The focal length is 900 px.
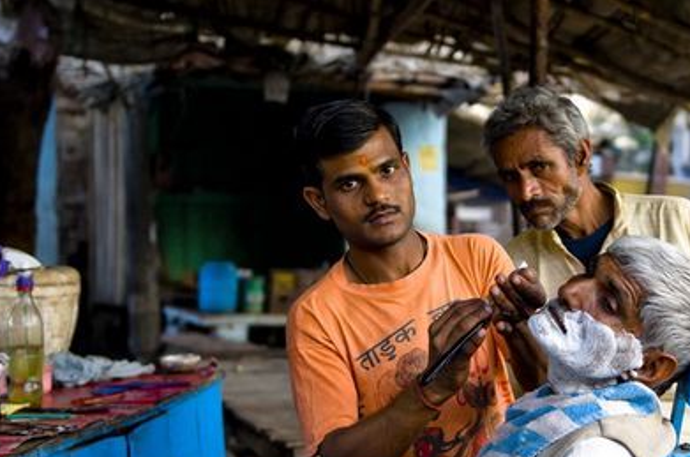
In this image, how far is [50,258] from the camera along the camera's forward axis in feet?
33.6

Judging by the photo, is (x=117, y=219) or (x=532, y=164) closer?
(x=532, y=164)

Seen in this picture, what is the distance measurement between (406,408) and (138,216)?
28.6 feet

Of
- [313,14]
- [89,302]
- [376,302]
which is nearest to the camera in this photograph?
[376,302]

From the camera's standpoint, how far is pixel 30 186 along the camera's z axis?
5.93 m

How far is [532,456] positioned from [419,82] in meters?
7.42

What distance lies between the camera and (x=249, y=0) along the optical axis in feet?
18.5

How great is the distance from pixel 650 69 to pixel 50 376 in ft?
13.2

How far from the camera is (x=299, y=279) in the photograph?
9437 millimetres

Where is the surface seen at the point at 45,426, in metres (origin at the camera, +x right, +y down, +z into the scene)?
(-0.75, 0.50, 2.35)

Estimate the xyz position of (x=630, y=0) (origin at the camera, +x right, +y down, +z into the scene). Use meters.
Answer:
(1.41, -1.13, 4.39)

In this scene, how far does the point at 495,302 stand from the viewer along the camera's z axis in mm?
1841

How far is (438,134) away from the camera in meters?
9.87

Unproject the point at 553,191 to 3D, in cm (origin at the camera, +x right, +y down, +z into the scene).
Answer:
(51, -9, 219)

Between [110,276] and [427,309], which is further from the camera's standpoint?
[110,276]

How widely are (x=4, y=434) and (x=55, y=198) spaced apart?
868 cm

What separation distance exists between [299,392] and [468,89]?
708 centimetres

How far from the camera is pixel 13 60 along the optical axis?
5.84m

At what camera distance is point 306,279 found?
9413mm

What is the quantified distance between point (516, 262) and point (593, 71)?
3.63m

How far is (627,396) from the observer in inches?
62.8

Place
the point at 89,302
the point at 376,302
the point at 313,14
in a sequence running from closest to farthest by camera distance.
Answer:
1. the point at 376,302
2. the point at 313,14
3. the point at 89,302

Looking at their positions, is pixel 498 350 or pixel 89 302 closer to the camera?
pixel 498 350
